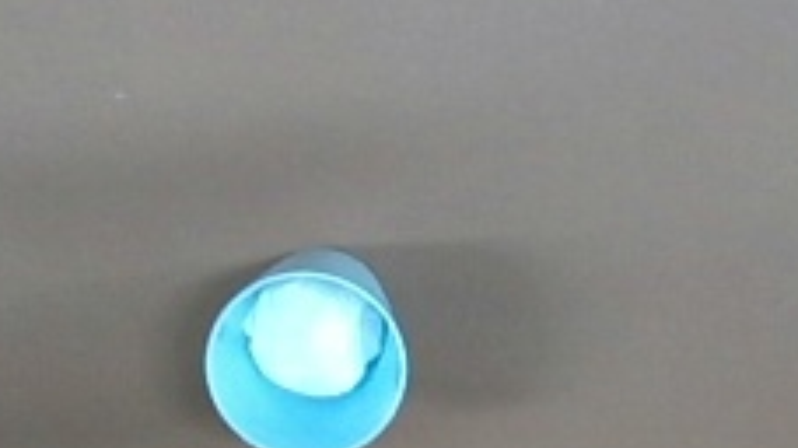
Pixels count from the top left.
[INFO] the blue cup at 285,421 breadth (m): 0.09
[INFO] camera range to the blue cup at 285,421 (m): 0.57
